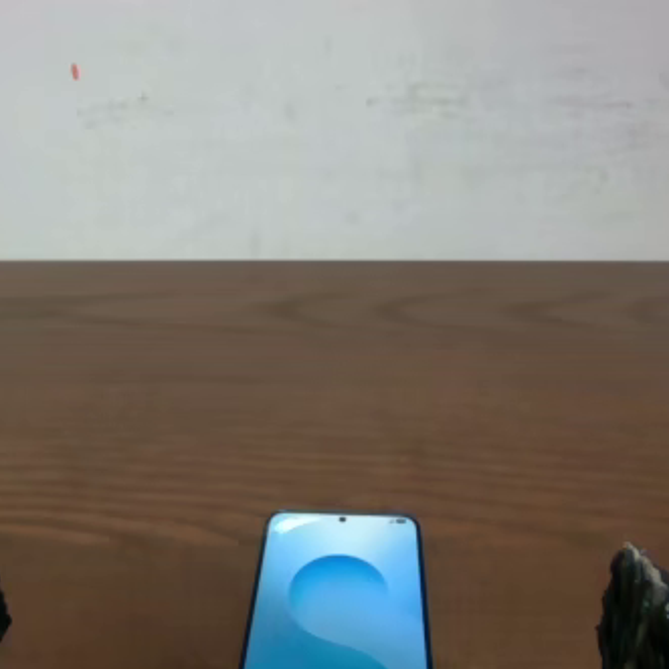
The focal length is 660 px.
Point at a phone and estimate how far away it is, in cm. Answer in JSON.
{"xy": [336, 657], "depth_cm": 25.6}
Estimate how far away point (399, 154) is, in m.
0.566
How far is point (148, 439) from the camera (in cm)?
39.0
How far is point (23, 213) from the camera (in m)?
0.599
